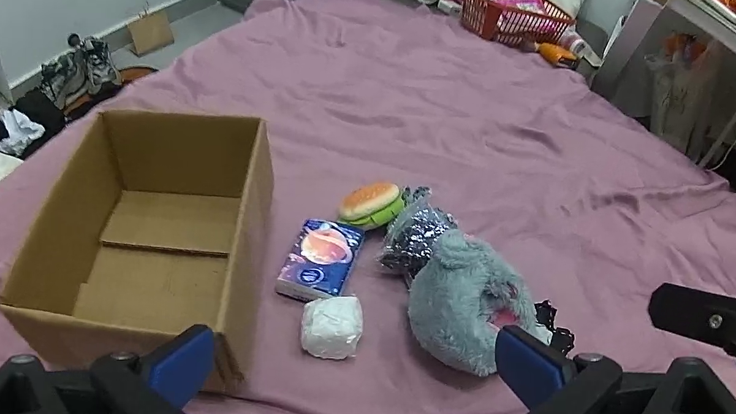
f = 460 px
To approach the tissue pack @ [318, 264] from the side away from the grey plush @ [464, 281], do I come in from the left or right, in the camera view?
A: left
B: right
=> A: left
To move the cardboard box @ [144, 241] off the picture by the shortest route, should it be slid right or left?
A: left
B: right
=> A: left
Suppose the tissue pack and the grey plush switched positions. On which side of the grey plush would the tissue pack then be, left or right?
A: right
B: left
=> A: right
